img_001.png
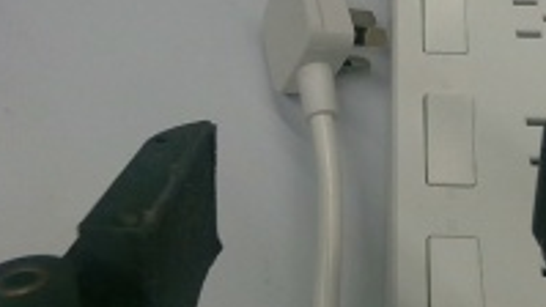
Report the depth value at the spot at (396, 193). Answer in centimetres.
16.4

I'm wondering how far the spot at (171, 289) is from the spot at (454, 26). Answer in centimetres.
14.0

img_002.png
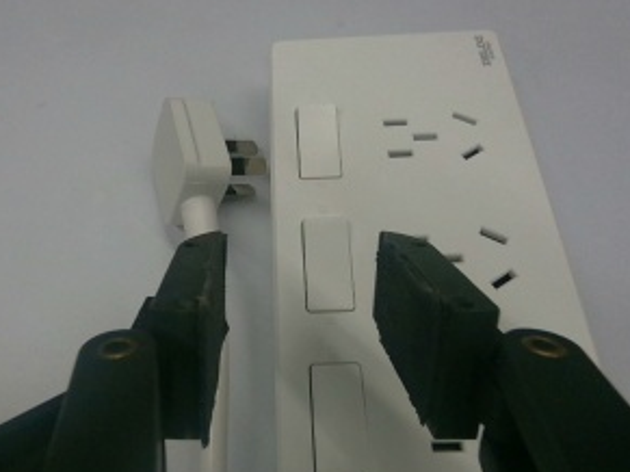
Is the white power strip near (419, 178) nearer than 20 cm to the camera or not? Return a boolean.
true

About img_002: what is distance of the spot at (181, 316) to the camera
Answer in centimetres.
6.9

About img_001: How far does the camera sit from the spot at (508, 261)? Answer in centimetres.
15.2

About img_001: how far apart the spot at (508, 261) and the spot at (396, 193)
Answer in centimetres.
3.4

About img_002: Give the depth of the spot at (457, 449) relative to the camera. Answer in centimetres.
11.9

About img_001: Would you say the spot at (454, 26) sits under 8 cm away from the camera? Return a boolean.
false

